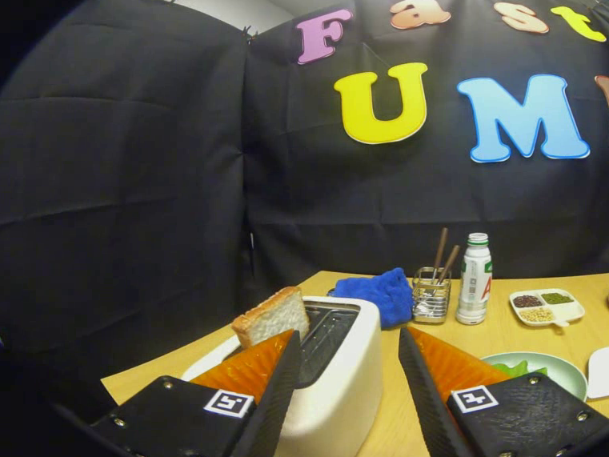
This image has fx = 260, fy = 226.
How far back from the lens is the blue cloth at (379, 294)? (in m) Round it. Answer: 0.51 m
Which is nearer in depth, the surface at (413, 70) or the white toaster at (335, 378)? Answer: the white toaster at (335, 378)
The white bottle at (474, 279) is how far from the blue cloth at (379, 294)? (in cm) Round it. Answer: 20 cm
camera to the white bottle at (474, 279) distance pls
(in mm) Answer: 398 mm
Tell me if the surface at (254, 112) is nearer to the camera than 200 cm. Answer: yes
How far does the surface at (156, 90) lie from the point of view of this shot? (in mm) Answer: 692 mm
